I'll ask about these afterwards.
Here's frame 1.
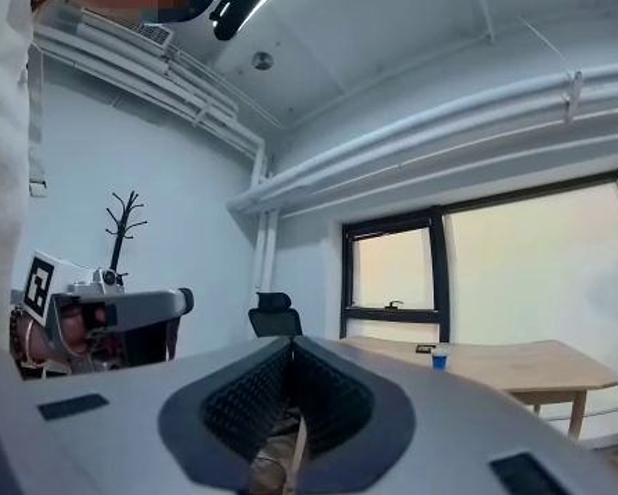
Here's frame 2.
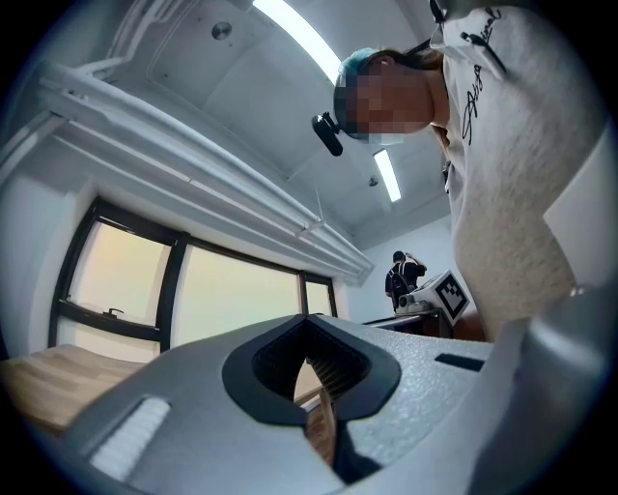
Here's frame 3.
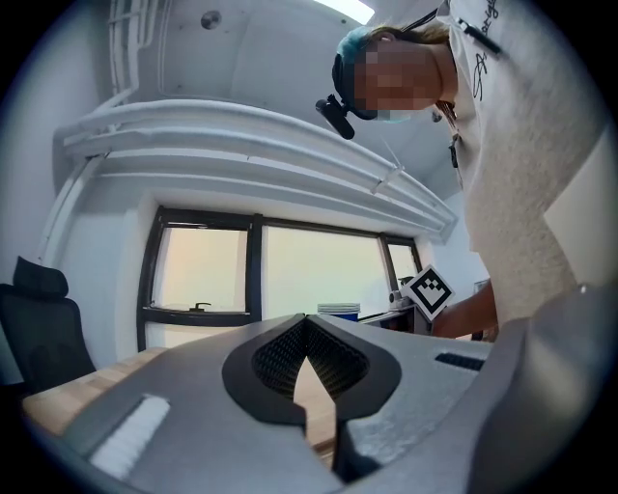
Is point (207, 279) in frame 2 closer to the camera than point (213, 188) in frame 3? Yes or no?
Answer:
No
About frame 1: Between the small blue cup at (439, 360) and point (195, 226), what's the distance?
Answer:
Approx. 2.31m
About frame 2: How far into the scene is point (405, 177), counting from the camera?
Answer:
Approx. 2.72m
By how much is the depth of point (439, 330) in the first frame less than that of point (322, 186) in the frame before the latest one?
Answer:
1.36m
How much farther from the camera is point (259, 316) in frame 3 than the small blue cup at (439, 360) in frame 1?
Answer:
0.27m
